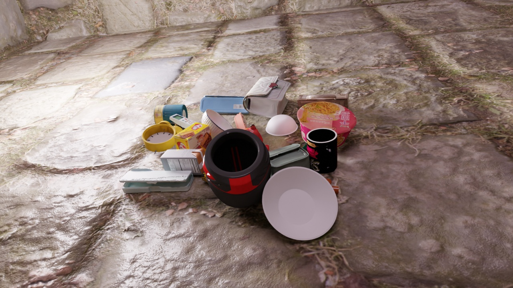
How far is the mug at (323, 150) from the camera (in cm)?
100.2
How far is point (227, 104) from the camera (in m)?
1.402
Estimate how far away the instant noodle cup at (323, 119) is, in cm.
113.1
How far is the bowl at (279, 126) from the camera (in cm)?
125.3
